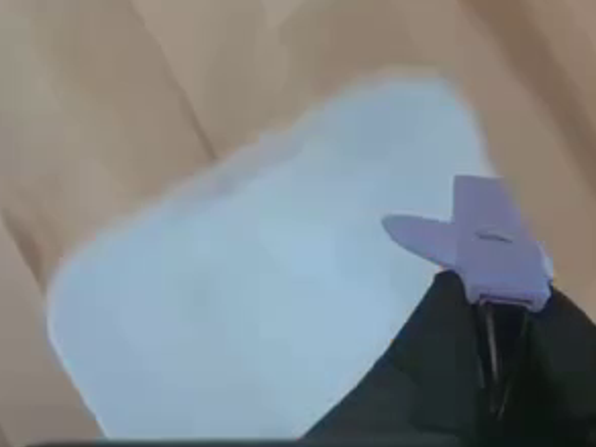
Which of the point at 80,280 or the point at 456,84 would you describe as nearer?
the point at 80,280

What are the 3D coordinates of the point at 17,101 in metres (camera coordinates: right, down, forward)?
(-0.114, -0.051, 0.296)

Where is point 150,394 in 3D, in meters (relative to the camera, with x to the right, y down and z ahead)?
(-0.045, 0.053, 0.222)

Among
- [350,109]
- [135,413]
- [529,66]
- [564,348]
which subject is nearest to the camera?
[564,348]

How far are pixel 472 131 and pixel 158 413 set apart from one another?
0.131 metres

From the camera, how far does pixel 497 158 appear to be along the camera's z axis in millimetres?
256

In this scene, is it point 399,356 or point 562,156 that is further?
point 562,156

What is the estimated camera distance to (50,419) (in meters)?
0.304

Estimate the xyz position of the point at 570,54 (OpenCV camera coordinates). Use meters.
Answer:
(0.108, -0.067, 0.246)

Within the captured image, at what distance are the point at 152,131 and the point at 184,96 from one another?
20 mm

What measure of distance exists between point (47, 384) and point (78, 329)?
0.106 m

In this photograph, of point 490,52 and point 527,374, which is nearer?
point 527,374

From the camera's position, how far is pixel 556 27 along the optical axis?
0.247 m

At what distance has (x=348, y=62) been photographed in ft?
0.870

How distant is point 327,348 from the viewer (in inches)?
9.71

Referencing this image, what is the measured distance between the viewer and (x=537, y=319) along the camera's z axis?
82 mm

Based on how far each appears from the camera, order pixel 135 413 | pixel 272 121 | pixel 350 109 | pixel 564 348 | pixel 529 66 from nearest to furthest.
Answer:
pixel 564 348 → pixel 350 109 → pixel 135 413 → pixel 529 66 → pixel 272 121

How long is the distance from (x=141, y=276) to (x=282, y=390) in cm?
6.8

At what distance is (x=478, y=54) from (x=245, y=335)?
0.140m

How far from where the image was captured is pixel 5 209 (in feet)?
0.987

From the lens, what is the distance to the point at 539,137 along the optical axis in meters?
0.252

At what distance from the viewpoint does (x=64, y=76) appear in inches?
11.44

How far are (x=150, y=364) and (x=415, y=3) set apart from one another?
16.5cm
